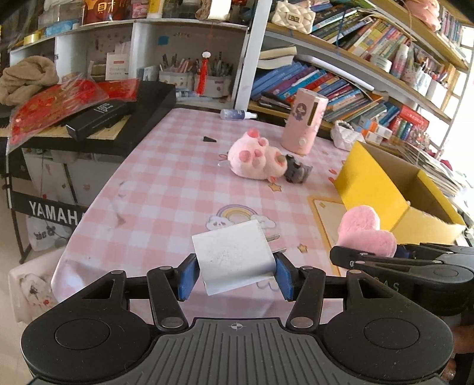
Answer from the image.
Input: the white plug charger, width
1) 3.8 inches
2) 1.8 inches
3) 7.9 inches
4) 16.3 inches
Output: 2)
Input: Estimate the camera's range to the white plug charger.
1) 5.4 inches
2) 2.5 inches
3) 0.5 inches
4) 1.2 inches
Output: 1)
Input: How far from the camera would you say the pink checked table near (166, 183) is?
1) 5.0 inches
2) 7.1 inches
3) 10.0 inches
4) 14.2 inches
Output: 4)
